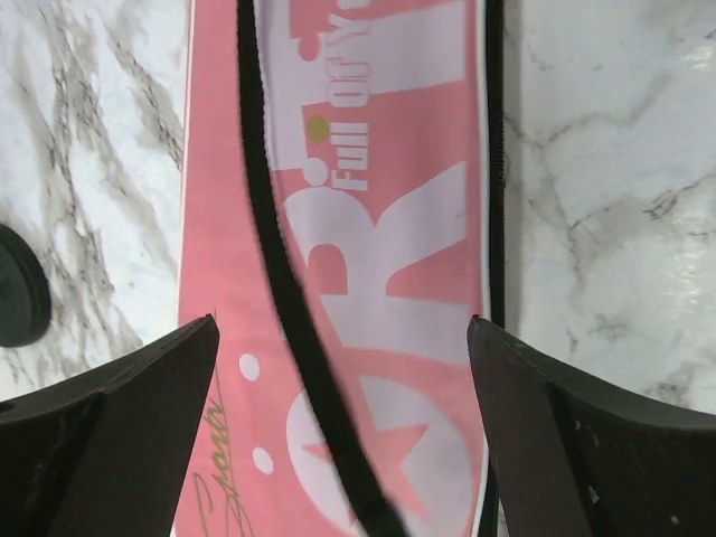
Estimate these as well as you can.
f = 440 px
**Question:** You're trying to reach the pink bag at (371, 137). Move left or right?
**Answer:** Pretty sure it's right.

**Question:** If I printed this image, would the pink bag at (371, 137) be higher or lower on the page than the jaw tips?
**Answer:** In the image, the pink bag at (371, 137) appears higher than the jaw tips.

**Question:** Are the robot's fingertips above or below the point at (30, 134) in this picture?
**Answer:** In the picture, the robot's fingertips are below the point at (30, 134).

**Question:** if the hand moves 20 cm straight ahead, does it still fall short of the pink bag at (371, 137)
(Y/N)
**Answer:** N

